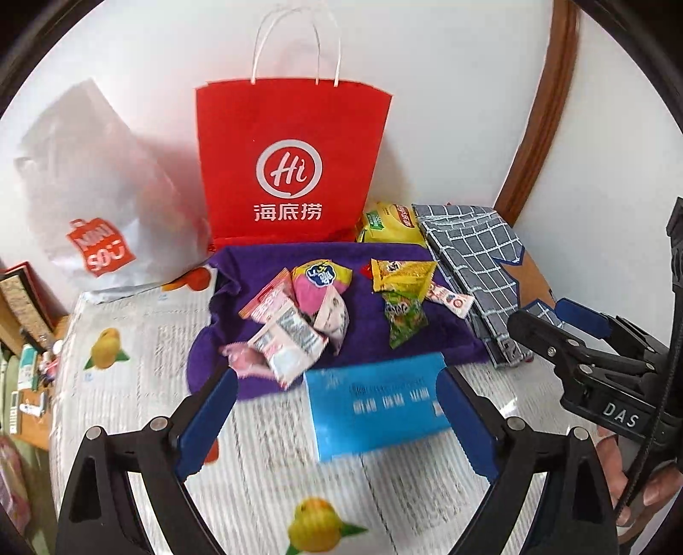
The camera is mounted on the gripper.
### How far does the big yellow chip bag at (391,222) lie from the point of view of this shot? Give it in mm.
about 452 mm

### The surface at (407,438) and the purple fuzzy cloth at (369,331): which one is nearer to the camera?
the surface at (407,438)

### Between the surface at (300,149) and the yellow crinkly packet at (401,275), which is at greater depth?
the yellow crinkly packet at (401,275)

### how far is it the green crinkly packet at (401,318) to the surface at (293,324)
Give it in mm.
about 142 mm

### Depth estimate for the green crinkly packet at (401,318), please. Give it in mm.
about 330 mm

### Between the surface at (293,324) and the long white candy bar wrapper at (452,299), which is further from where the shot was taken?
the long white candy bar wrapper at (452,299)

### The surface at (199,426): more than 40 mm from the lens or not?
yes

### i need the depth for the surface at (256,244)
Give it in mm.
about 376 mm

